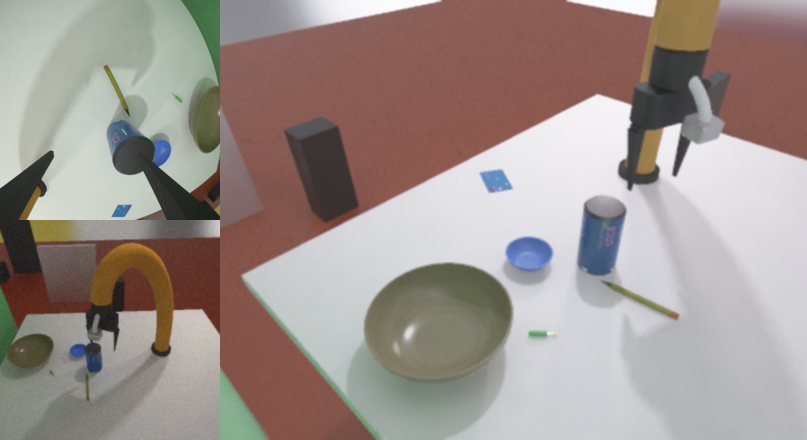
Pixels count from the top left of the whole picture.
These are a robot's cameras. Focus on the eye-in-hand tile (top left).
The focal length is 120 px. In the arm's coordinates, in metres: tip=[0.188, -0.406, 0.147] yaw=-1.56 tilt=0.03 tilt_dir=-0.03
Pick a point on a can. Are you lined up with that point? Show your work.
Can: at (128, 147)
Spot straight below the gripper: (96, 121)
Gap right in the picture ≈ 0.044 m
Gap up in the picture ≈ -0.009 m
Picture right, in the arm's axes = (cos(yaw), sin(yaw)) = (cos(-1.56), sin(-1.56)) = (0.011, -1.000)
Picture up, in the arm's axes = (-sin(yaw), cos(yaw)) = (1.000, 0.011)
Move = gap right * picture right + gap up * picture up = 0.044 * (0.011, -1.000) + (-0.009) * (1.000, 0.011) = (-0.009, -0.044) m
Target = tip + move = (0.188, -0.406) + (-0.009, -0.044) = (0.179, -0.450) m
Distance to move = sqrt((-0.009)^2 + (-0.044)^2) = 0.045 m
Lined up (within 0.02 m)? 0.045 >= 0.02, so no
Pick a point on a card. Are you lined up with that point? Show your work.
Card: at (121, 210)
Spot straight below the gripper: (96, 121)
Gap right in the picture ≈ 0.098 m
Gap up in the picture ≈ -0.335 m
Picture right, in the arm's axes = (cos(yaw), sin(yaw)) = (cos(-1.56), sin(-1.56)) = (0.011, -1.000)
Picture up, in the arm's axes = (-sin(yaw), cos(yaw)) = (1.000, 0.011)
Move = gap right * picture right + gap up * picture up = 0.098 * (0.011, -1.000) + (-0.335) * (1.000, 0.011) = (-0.334, -0.102) m
Target = tip + move = (0.188, -0.406) + (-0.334, -0.102) = (-0.146, -0.508) m
Distance to move = sqrt((-0.334)^2 + (-0.102)^2) = 0.349 m
Lined up (within 0.02 m)? 0.349 >= 0.02, so no
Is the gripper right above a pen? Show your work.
Pen: at (117, 89)
Spot straight below the gripper: (96, 121)
Gap right in the picture ≈ 0.044 m
Gap up in the picture ≈ 0.074 m
Picture right, in the arm's axes = (cos(yaw), sin(yaw)) = (cos(-1.56), sin(-1.56)) = (0.011, -1.000)
Picture up, in the arm's axes = (-sin(yaw), cos(yaw)) = (1.000, 0.011)
Move = gap right * picture right + gap up * picture up = 0.044 * (0.011, -1.000) + 0.074 * (1.000, 0.011) = (0.074, -0.043) m
Target = tip + move = (0.188, -0.406) + (0.074, -0.043) = (0.262, -0.449) m
Distance to move = sqrt(0.074^2 + (-0.043)^2) = 0.086 m
Lined up (within 0.02 m)? 0.086 >= 0.02, so no
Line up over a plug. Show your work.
Plug: at (177, 98)
Spot straight below the gripper: (96, 121)
Gap right in the picture ≈ 0.211 m
Gap up in the picture ≈ 0.059 m
Picture right, in the arm's axes = (cos(yaw), sin(yaw)) = (cos(-1.56), sin(-1.56)) = (0.011, -1.000)
Picture up, in the arm's axes = (-sin(yaw), cos(yaw)) = (1.000, 0.011)
Move = gap right * picture right + gap up * picture up = 0.211 * (0.011, -1.000) + 0.059 * (1.000, 0.011) = (0.061, -0.210) m
Target = tip + move = (0.188, -0.406) + (0.061, -0.210) = (0.249, -0.616) m
Distance to move = sqrt(0.061^2 + (-0.210)^2) = 0.219 m
Lined up to begin with (within 0.02 m)? 0.219 >= 0.02, so no
